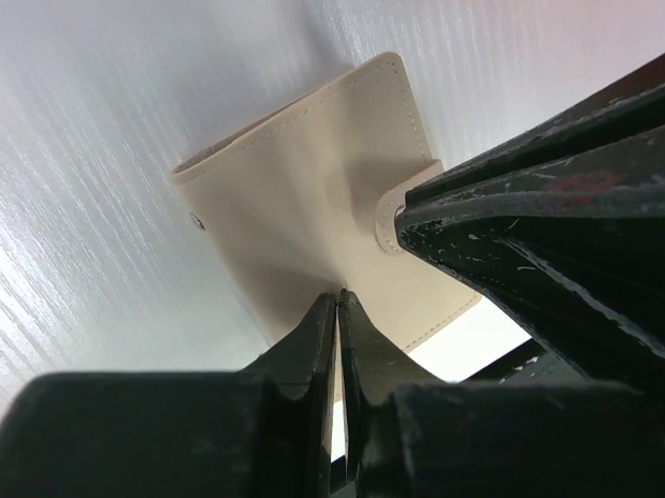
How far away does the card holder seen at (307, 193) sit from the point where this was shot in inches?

5

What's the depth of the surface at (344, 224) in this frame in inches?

5

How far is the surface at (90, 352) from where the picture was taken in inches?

5

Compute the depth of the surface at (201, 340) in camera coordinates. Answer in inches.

6

